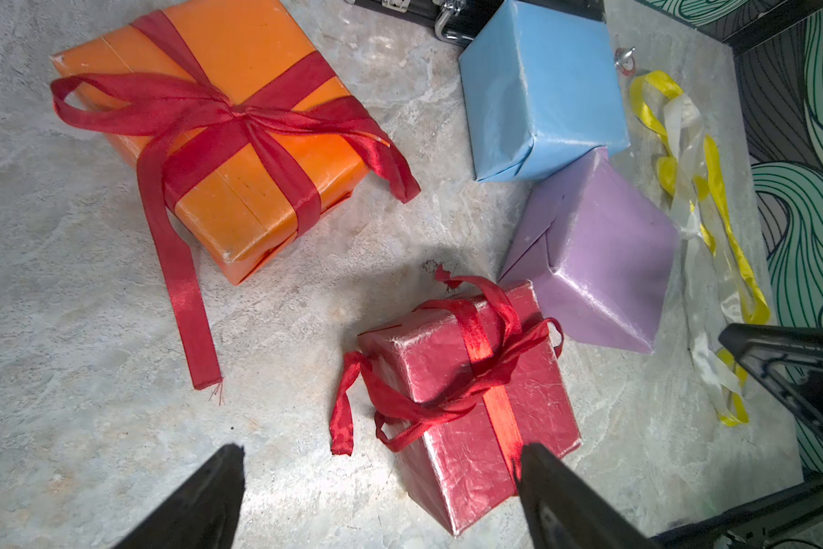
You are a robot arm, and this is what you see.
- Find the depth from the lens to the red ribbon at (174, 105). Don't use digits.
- seventeen centimetres
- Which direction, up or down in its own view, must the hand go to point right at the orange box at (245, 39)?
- up
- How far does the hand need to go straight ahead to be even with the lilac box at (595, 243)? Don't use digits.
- twenty centimetres
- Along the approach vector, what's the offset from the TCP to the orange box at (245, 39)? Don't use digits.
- seventeen centimetres
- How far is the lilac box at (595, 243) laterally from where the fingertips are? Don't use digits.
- right nineteen centimetres
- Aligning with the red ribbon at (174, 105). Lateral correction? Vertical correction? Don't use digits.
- left eleven centimetres and up nine centimetres
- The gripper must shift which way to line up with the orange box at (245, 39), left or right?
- left
